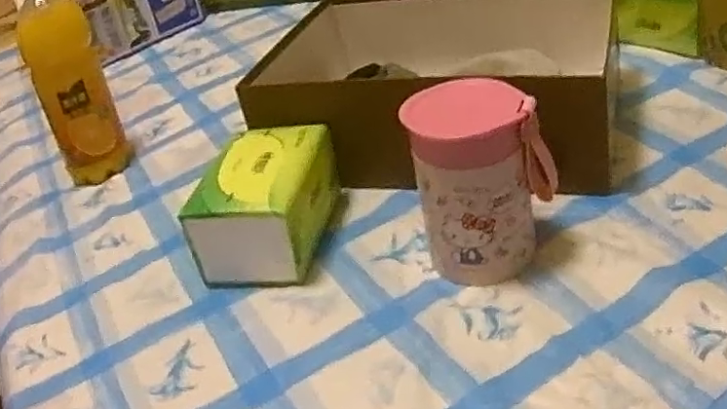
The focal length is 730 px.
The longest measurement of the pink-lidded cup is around 16 cm.
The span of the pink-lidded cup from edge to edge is 10 cm.
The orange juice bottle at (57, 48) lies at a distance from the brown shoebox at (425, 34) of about 43 cm.
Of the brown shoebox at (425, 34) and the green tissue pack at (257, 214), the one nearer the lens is the green tissue pack.
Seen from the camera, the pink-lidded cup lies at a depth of 49 cm.
